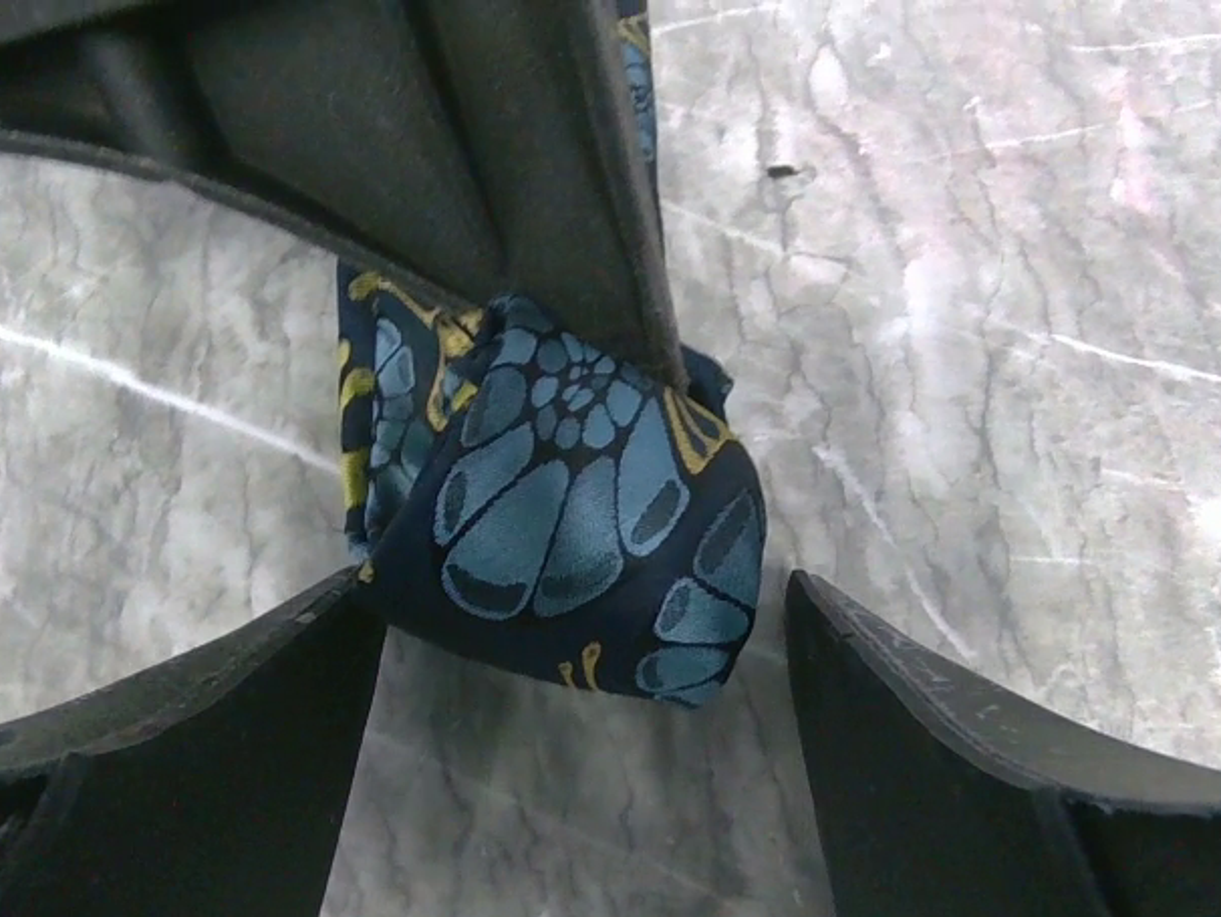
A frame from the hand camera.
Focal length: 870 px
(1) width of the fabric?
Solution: Looks like 5.0 centimetres.
